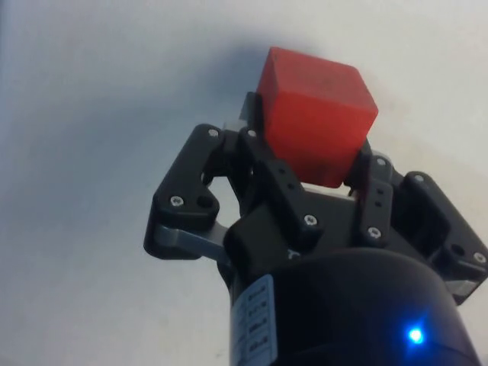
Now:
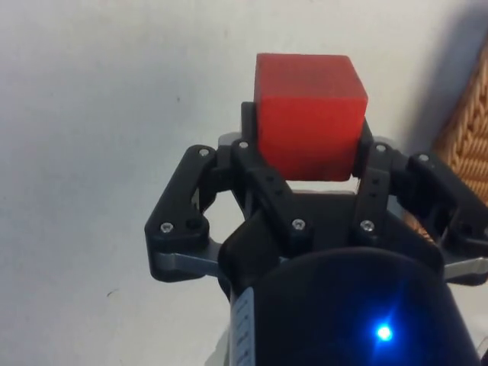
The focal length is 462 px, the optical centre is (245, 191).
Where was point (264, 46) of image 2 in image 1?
out of view
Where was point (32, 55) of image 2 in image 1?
hidden
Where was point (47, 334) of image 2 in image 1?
out of view
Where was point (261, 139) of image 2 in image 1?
moved
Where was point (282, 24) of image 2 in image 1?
out of view
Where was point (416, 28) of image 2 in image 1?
out of view
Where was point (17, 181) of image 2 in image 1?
hidden
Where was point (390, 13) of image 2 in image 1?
out of view
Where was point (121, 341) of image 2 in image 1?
out of view
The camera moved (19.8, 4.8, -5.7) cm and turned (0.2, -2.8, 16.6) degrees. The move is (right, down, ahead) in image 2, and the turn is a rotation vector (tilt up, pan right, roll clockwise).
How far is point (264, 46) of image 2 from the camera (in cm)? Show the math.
In image 1: out of view, so can't triangulate
Depth: about 39.0 cm
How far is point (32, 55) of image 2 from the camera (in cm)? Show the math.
In image 1: hidden, so can't triangulate
Depth: about 36.2 cm
